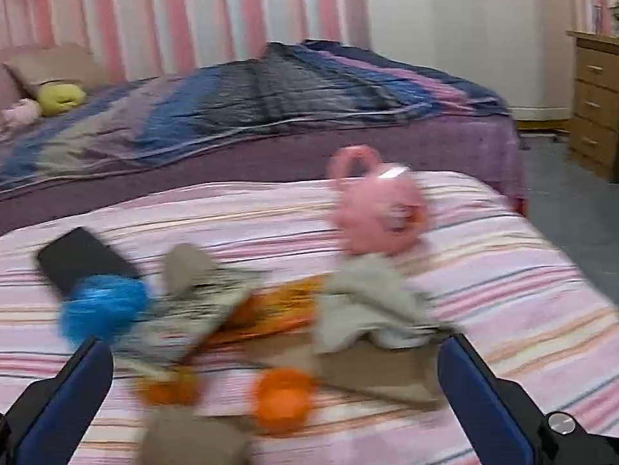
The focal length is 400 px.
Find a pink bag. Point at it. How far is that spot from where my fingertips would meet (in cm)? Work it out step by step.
Where the fingertips would meet: at (271, 333), depth ≈ 13.1 cm
Pink bag: at (377, 212), depth ≈ 33.0 cm
Ahead = object depth − fingertip depth = 33.0 − 13.1 = 19.9 cm
Right of the fingertips ≈ 8.8 cm
Down from the fingertips ≈ -4.8 cm
Distance = √(ahead² + right² + down²) = √(19.9² + 8.8² + (-4.8)²) = 22.3 cm
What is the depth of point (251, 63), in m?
2.154
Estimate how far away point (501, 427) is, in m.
0.067
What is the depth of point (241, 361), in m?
0.268
